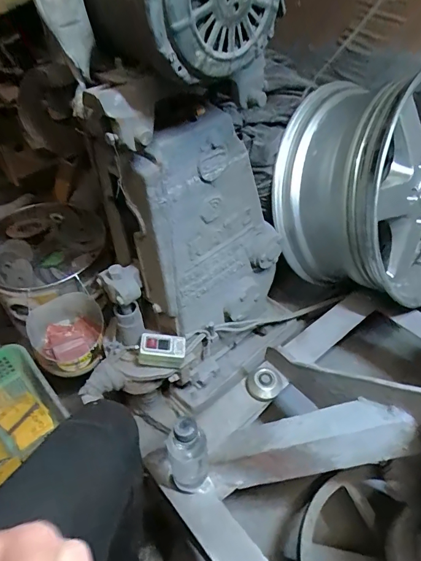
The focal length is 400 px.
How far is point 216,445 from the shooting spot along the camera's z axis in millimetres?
665

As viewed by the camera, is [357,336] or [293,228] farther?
[357,336]

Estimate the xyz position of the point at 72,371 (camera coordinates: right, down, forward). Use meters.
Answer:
(-0.276, 0.181, 0.795)

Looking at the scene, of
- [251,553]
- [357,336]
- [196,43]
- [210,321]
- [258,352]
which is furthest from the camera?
[357,336]

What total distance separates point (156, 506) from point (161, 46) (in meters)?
0.812

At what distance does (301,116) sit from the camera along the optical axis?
0.774m

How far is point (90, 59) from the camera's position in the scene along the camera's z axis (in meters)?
0.435

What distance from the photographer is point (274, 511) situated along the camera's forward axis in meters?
0.849

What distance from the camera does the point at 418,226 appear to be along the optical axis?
79.7 centimetres

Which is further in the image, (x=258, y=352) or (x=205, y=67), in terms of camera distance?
(x=258, y=352)

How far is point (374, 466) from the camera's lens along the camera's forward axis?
0.704 m

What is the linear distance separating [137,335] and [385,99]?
0.589 m

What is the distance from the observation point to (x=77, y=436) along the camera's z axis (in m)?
0.504

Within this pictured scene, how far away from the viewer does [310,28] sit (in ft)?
3.570

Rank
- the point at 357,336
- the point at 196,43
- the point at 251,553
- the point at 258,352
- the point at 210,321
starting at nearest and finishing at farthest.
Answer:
1. the point at 196,43
2. the point at 251,553
3. the point at 210,321
4. the point at 258,352
5. the point at 357,336

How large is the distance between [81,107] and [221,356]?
0.609 meters

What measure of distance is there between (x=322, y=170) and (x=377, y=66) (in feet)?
1.350

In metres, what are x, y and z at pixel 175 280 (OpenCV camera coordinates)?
(-0.056, 0.000, 0.645)

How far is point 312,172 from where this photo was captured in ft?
2.477

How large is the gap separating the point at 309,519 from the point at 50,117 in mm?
761

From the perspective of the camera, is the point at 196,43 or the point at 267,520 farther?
the point at 267,520

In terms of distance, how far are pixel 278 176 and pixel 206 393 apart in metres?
0.477

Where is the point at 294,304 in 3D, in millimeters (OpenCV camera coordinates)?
(251, 71, 1196)
